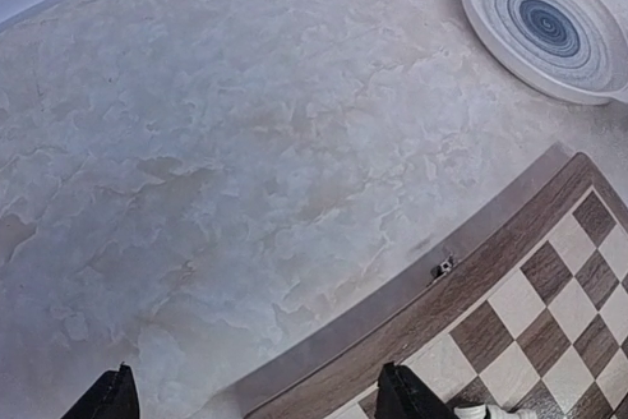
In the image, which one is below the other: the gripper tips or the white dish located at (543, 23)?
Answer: The gripper tips appear below the white dish located at (543, 23) in the image.
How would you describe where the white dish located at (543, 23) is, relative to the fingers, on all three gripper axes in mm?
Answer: I'd say 270 mm to the right, 56 mm up and 301 mm forward.
